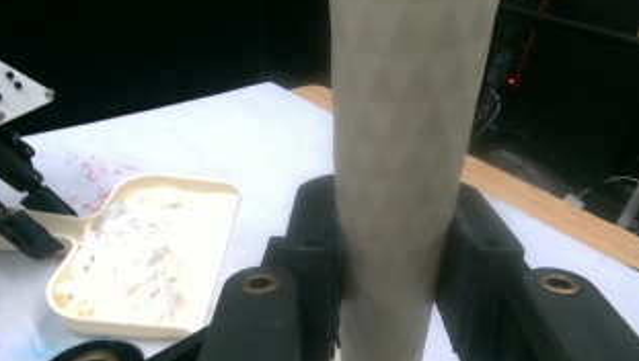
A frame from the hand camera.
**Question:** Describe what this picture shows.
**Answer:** A gripper holds a pale, patterned cylindrical object over a white table, while a second gripper at the left holds a cream dustpan-like scoop containing white scraps.

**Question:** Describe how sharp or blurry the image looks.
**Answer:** Slightly soft and grainy

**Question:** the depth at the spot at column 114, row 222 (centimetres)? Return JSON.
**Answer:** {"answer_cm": 38.0}

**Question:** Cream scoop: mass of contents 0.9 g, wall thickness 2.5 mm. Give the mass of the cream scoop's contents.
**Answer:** 0.9 g

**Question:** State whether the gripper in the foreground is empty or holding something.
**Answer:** The gripper is holding a pale, textured cylindrical object.

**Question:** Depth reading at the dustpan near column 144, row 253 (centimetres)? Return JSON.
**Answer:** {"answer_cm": 34.8}

